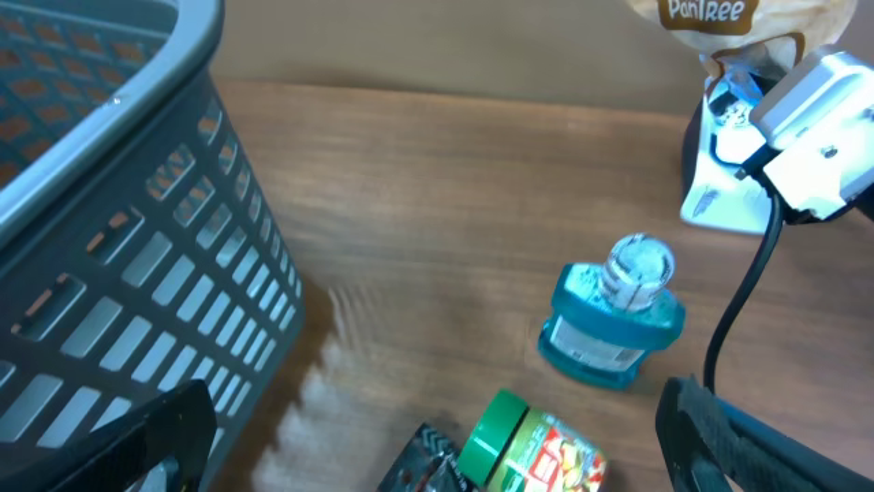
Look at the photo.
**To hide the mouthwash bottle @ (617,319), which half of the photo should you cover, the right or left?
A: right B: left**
A

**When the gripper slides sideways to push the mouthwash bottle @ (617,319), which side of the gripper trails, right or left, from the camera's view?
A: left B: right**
A

